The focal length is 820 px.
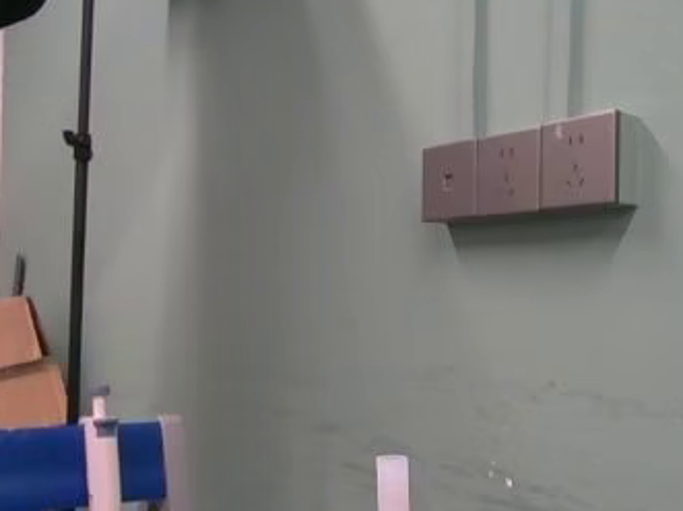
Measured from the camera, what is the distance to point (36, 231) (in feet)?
7.475

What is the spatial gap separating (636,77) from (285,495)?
2.540 feet

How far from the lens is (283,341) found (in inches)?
48.27

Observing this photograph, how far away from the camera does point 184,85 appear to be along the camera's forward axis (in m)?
1.534

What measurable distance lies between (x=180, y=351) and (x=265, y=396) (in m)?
0.299

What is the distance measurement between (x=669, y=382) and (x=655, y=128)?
0.234 metres

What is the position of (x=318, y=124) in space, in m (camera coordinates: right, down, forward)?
(-0.032, -0.187, 1.183)

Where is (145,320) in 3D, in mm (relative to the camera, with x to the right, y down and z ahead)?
(-393, 132, 1630)

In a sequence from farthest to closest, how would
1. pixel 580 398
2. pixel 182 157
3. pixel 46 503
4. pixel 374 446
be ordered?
pixel 182 157 → pixel 374 446 → pixel 580 398 → pixel 46 503

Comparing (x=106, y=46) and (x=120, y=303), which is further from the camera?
(x=106, y=46)

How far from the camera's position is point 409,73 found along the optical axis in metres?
1.031

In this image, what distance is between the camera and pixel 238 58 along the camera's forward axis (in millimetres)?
1374

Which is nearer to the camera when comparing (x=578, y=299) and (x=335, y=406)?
(x=578, y=299)

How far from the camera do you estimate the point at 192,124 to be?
149.7 centimetres

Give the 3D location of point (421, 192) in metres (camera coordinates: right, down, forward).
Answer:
(0.094, -0.072, 0.952)

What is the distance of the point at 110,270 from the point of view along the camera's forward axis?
1.790m

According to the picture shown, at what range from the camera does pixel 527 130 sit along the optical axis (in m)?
0.828

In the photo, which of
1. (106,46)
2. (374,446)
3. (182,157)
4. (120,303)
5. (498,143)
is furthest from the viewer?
(106,46)

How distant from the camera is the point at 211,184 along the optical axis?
4.712ft

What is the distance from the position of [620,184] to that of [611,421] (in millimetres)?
226

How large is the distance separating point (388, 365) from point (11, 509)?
0.519 m

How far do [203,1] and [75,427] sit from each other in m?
1.005

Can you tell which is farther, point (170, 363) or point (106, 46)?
point (106, 46)
